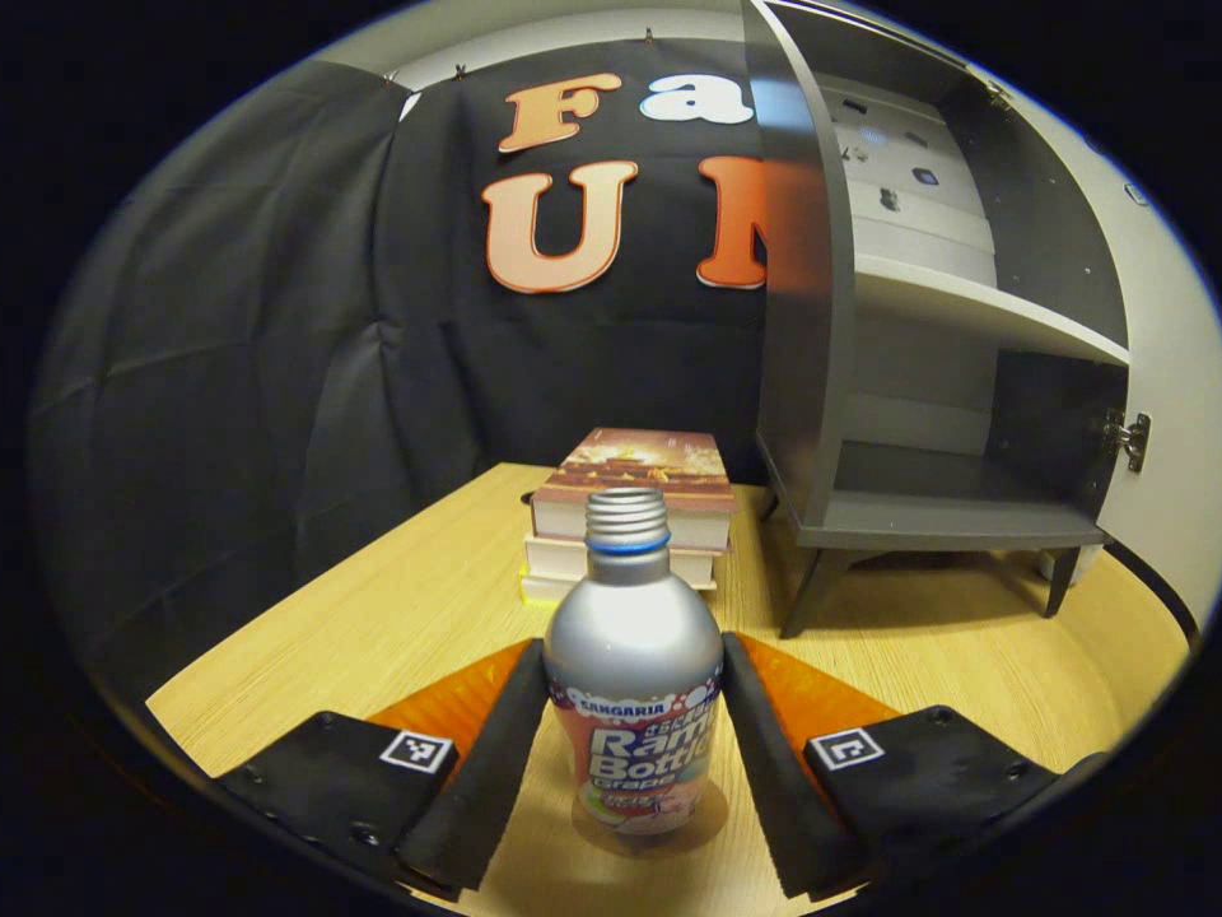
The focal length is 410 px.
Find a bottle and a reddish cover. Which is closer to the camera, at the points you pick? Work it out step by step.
Bottle: at (630, 638), depth ≈ 10.4 cm
Reddish cover: at (665, 460), depth ≈ 45.4 cm
Comparison: 10.4 < 45.4
Closer to the camera: bottle
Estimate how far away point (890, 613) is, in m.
0.33
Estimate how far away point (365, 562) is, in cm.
40.4
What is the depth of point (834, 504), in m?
0.29
